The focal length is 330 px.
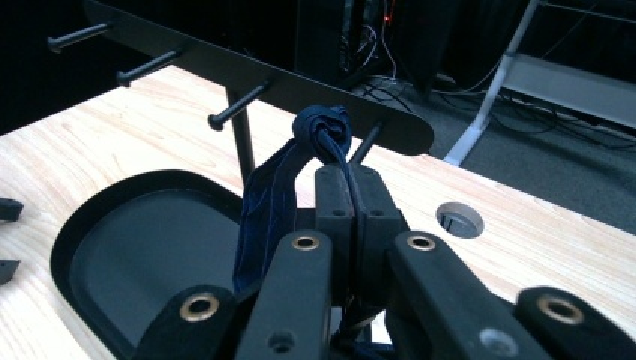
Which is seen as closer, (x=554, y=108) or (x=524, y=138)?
(x=524, y=138)

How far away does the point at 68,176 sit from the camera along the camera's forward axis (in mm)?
383

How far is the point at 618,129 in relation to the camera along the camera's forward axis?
5.104 ft

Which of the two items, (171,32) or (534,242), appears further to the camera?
(534,242)

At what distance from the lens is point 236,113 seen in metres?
0.16

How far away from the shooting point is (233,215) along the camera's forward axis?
1.107 ft

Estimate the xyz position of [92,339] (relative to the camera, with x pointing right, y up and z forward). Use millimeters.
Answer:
(-175, -125, 252)

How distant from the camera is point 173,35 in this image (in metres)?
0.19

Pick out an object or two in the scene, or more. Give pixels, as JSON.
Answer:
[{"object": "dark blue knotted band", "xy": [323, 135]}]

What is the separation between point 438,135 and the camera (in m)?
1.54

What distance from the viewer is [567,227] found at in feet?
1.13

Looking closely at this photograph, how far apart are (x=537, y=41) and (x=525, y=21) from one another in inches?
12.46

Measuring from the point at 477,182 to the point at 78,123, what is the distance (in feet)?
1.77

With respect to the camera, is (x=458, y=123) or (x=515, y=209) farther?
(x=458, y=123)

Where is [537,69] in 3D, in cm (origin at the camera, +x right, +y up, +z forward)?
(87.6, 43.8, 128.7)

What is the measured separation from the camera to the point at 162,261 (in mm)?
300

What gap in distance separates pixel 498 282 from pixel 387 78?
172.2 cm

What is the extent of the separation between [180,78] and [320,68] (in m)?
1.00
